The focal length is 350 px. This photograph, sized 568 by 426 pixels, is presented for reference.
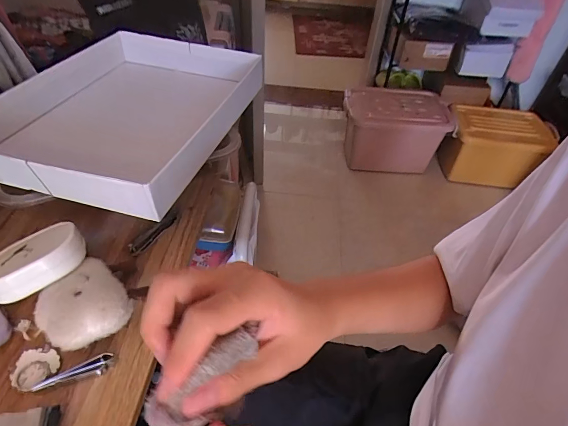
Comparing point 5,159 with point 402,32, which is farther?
point 402,32

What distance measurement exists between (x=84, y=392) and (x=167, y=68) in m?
0.460

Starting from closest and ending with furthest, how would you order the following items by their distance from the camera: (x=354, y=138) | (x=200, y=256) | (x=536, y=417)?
1. (x=536, y=417)
2. (x=200, y=256)
3. (x=354, y=138)

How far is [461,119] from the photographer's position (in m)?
1.675

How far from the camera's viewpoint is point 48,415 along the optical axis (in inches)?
9.26

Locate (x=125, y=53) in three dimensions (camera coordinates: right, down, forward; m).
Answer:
(-0.239, -0.239, 0.542)

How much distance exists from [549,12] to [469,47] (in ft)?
0.983

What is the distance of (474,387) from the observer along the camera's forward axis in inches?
11.74

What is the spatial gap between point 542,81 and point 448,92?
74.7 cm

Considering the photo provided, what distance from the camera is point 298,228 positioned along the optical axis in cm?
142.3

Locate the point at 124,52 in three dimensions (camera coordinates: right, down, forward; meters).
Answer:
(-0.240, -0.241, 0.541)

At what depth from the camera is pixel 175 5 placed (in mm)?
715

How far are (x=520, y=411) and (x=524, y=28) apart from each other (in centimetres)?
194.8

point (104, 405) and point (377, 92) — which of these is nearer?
point (104, 405)

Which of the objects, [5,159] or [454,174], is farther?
[454,174]

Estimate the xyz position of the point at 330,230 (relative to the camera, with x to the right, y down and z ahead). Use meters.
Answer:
(0.195, 0.078, 1.454)

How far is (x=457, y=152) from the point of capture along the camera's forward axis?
164.8 cm

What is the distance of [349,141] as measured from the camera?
1546mm

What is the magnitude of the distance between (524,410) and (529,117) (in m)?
1.845

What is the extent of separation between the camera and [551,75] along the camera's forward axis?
1.937 meters

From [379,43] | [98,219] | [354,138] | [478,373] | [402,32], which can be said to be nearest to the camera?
[478,373]

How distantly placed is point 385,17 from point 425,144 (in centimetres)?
85.0

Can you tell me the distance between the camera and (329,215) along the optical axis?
1.485 meters
